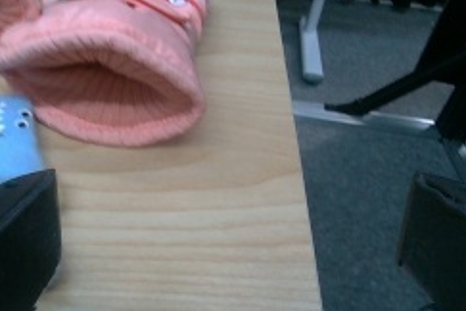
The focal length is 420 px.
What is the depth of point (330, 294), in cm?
87.9
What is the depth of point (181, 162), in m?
0.18
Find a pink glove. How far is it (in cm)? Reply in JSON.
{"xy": [98, 60], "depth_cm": 16.6}
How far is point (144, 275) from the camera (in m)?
0.14
